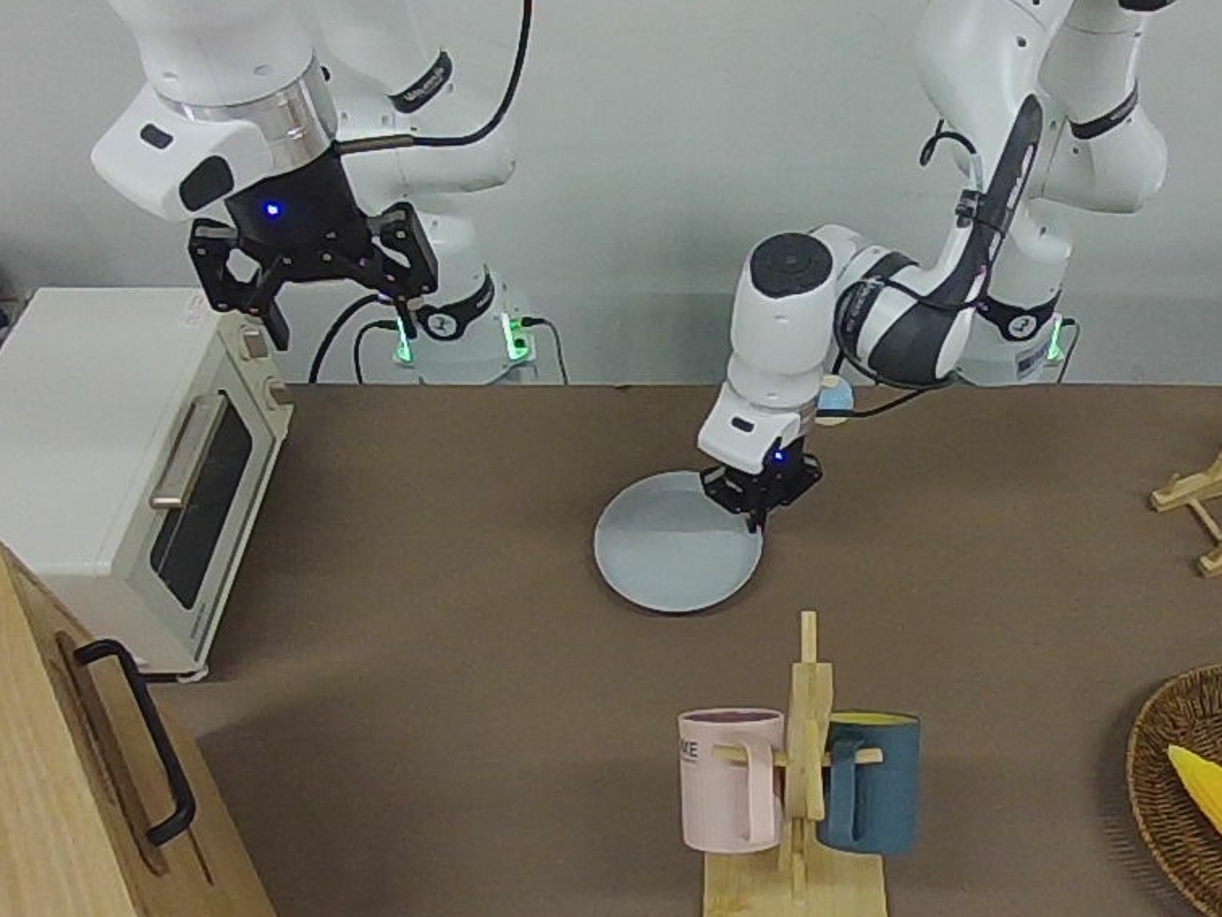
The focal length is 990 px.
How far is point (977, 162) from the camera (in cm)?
83.0
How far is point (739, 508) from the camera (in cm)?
105.4
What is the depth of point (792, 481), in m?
1.053
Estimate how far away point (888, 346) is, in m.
0.857
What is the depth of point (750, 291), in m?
0.818
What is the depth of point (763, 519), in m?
1.093
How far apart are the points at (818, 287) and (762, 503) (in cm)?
30.6
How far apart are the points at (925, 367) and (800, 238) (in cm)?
15.4
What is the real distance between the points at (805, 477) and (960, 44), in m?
0.422
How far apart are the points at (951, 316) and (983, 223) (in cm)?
7.9
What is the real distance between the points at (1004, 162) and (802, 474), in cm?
36.2
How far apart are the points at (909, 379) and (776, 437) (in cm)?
12.9
